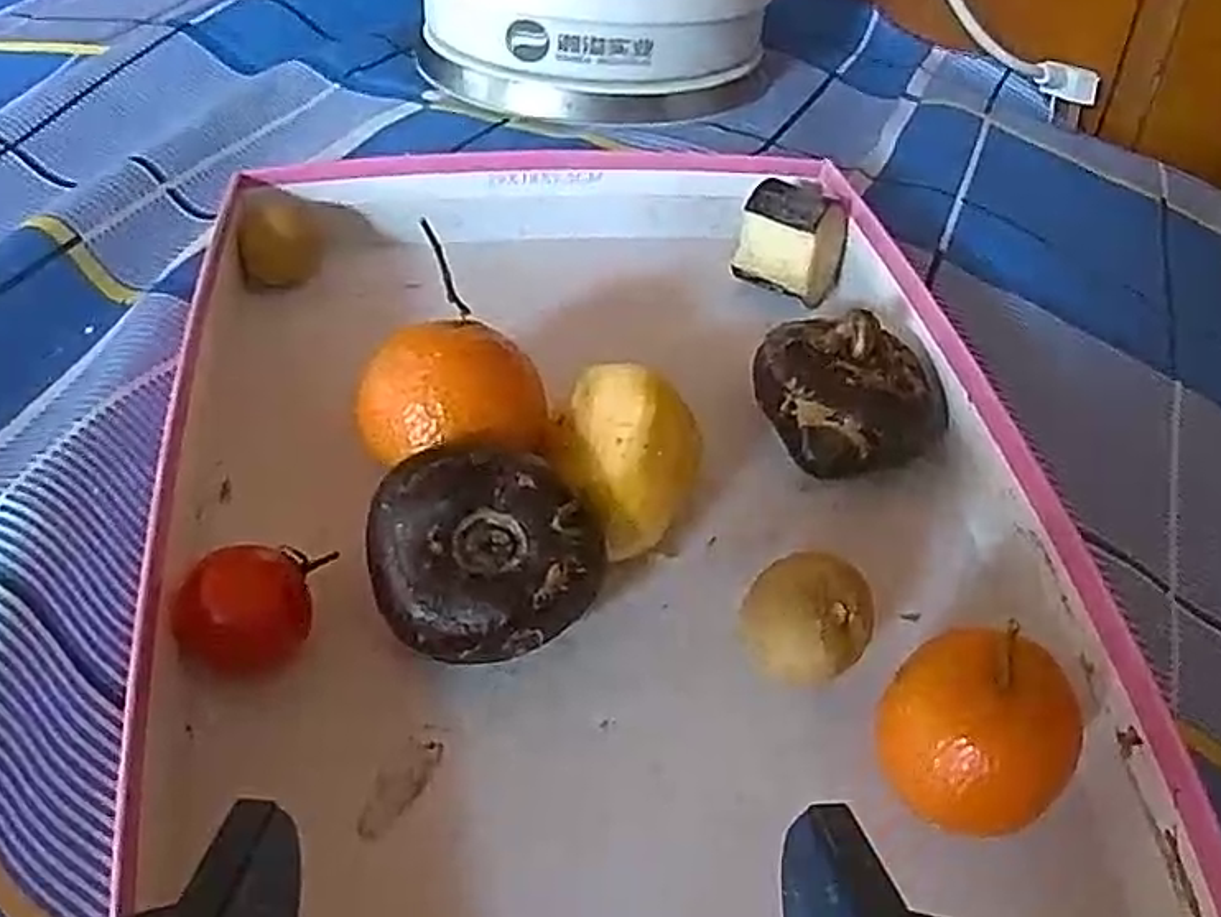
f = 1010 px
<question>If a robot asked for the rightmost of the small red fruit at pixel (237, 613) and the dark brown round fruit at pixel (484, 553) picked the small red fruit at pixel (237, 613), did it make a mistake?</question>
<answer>yes</answer>
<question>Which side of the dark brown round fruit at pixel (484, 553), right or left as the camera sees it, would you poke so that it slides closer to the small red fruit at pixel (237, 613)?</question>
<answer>right</answer>
